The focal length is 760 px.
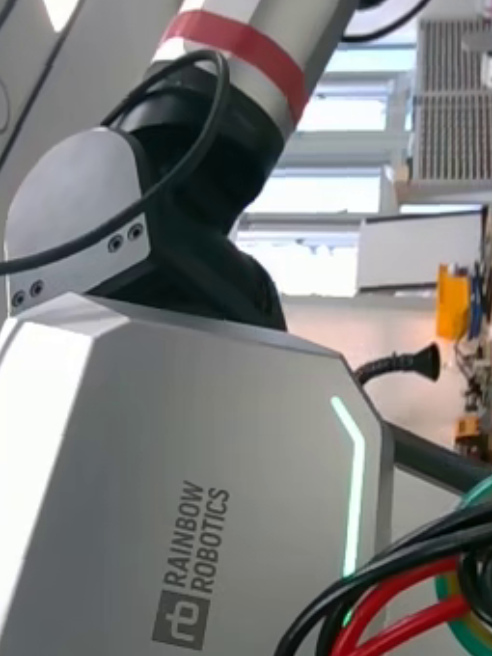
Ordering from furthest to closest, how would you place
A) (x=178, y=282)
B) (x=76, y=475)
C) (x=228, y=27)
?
1. (x=228, y=27)
2. (x=178, y=282)
3. (x=76, y=475)

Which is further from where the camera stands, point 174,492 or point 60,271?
point 60,271

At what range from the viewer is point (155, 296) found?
1.279 feet

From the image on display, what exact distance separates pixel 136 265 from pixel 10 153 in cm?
333.9

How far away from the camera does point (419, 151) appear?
4.16 meters

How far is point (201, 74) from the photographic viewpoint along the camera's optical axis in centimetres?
44.1

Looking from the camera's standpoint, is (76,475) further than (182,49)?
No

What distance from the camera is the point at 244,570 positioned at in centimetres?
24.8

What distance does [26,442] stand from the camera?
0.27 metres

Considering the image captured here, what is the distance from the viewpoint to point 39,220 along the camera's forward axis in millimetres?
435

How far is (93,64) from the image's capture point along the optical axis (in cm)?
421.9

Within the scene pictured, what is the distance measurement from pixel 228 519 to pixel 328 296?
4.00 metres

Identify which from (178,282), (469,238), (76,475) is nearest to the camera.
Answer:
(76,475)

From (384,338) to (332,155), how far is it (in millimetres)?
1348

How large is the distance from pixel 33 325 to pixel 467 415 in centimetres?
305.5

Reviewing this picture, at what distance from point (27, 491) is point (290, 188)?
15.394 ft

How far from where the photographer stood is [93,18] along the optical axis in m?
4.25

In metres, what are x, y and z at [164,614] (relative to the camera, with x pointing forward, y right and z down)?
(0.232, -0.026, 0.091)

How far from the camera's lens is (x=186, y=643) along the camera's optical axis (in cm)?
22.8

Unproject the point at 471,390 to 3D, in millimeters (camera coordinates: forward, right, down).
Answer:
(3246, 983, 273)

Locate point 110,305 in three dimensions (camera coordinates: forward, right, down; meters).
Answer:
(0.330, -0.057, -0.008)

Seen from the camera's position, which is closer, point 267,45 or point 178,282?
point 178,282

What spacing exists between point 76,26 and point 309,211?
1.57 metres
